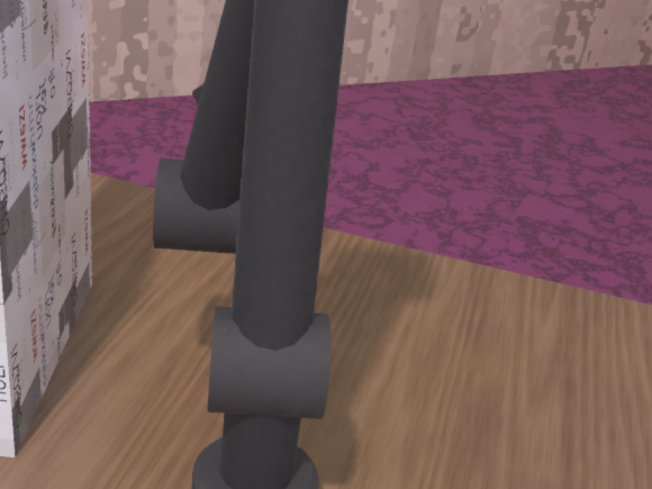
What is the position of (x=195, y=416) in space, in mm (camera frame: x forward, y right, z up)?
(598, -87, -114)

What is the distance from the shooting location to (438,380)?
0.665 m

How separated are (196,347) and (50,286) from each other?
0.412 feet

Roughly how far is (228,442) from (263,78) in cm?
19.9

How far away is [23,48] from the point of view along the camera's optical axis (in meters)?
0.476

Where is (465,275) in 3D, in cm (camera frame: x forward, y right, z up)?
(80.0, 12.2, -2.8)

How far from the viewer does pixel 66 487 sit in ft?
1.740

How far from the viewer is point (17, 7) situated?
46.0cm

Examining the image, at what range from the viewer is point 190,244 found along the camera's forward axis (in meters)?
0.531

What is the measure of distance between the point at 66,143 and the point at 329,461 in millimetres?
268

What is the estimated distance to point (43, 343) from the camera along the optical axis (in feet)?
1.913

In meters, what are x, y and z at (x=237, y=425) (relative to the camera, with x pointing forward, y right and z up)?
(0.476, -0.046, -0.095)

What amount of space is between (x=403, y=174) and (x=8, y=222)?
2.308m

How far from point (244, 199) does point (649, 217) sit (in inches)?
96.35

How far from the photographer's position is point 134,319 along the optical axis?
68.4cm

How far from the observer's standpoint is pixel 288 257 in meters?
0.435

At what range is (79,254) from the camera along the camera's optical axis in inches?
25.99
